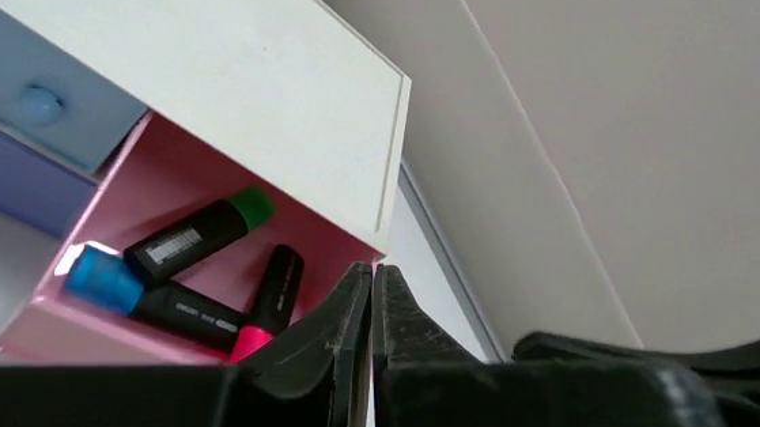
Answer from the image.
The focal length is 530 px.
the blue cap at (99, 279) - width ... 24 mm
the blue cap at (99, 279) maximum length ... 34 mm
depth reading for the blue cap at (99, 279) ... 257 mm
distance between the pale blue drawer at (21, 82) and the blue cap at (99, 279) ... 97 mm
